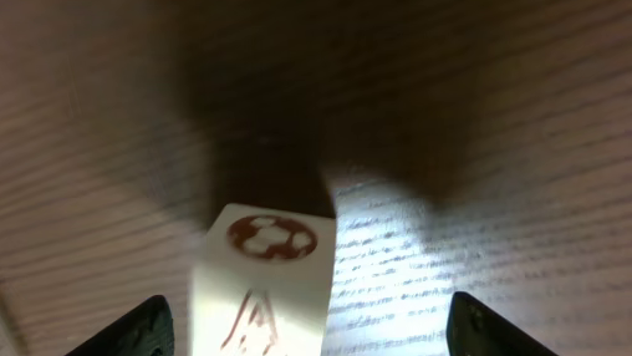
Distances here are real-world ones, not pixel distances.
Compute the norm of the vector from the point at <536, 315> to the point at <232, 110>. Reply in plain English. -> That's roughly 10.1 cm.
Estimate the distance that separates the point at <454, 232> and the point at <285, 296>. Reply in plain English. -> Somewhere around 5.0 cm.
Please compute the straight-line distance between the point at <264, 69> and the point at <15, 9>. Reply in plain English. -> Roughly 6.4 cm.
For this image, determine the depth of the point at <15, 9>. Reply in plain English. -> 9.6 cm, roughly.
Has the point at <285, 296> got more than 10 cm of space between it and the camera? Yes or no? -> No.
